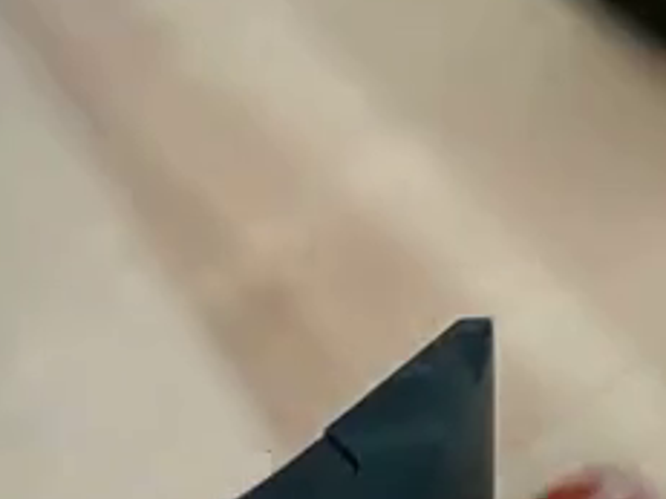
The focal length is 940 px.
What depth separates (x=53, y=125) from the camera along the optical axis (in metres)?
0.232

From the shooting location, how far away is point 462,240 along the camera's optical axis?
0.630 ft

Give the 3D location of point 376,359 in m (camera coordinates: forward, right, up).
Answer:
(0.177, 0.009, -0.020)

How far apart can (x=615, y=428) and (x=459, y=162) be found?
0.072 metres

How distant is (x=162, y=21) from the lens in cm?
25.3

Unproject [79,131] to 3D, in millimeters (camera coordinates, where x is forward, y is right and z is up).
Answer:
(229, -57, 28)

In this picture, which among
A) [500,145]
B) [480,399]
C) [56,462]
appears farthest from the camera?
[500,145]

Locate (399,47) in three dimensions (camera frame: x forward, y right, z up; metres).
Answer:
(0.235, 0.017, 0.051)

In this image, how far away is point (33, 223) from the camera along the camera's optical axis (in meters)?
0.212

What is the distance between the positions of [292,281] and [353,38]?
7.7 cm

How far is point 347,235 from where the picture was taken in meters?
0.198

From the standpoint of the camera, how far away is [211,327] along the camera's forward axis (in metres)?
0.187

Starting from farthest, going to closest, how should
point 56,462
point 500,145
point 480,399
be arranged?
1. point 500,145
2. point 56,462
3. point 480,399

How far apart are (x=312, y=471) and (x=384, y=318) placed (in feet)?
0.366

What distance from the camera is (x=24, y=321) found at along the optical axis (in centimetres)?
19.5

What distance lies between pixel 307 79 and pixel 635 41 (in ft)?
0.270

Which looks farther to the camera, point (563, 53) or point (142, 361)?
point (563, 53)

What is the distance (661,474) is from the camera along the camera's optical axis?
15.3cm

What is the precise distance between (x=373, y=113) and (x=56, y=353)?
8.5 cm

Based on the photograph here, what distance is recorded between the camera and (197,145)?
0.725 ft

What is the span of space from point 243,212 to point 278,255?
0.015 m

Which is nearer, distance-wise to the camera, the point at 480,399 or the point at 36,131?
the point at 480,399
